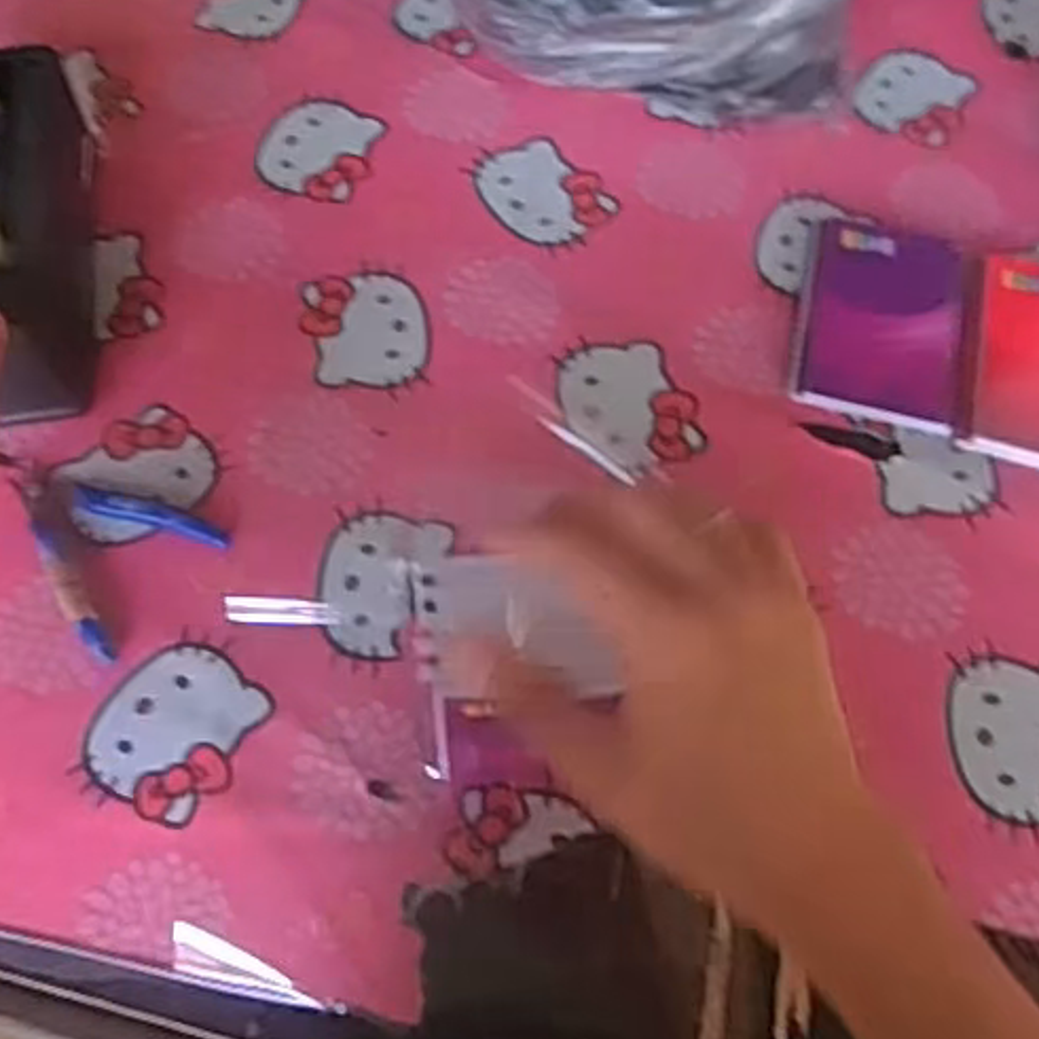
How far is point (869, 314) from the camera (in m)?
0.675
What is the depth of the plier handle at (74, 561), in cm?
60.8
